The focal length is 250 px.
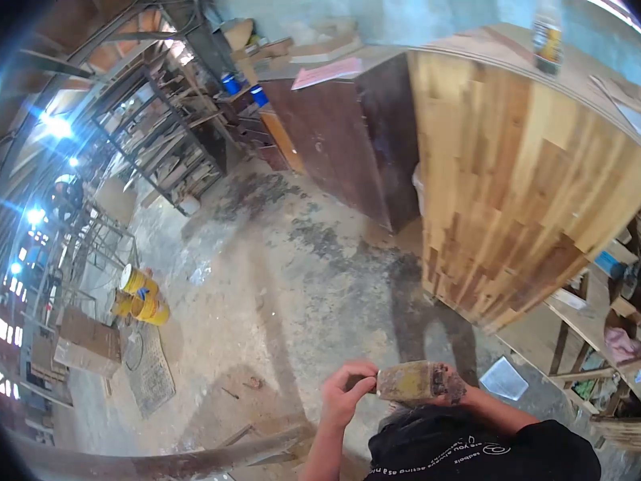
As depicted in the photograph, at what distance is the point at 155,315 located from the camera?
7.333 feet

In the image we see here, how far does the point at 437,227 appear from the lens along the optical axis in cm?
78.2

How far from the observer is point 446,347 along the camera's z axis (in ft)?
4.211

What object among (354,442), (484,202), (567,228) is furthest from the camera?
(354,442)

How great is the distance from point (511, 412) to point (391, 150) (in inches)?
50.70

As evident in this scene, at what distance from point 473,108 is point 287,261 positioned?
73.89 inches

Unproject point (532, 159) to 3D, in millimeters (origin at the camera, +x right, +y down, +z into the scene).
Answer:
(406, -167, 324)

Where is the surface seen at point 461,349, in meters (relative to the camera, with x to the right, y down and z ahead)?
(0.871, 0.671, 1.234)

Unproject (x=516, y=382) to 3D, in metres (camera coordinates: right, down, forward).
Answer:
(1.156, 0.838, 0.924)

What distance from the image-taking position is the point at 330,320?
1.672m

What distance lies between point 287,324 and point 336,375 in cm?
151.5

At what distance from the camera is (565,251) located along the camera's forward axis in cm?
35.8

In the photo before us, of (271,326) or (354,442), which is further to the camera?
(271,326)

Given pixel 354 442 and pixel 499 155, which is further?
pixel 354 442

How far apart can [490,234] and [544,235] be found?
183 mm

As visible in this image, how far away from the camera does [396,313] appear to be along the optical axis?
1516 mm

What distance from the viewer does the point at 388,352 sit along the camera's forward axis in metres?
1.394

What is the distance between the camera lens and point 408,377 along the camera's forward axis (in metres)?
0.291

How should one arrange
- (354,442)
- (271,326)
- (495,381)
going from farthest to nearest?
(271,326) > (354,442) > (495,381)

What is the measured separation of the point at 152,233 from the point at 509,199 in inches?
180.02

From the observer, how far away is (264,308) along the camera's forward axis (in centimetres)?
192.7

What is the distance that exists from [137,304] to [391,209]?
279.2 centimetres
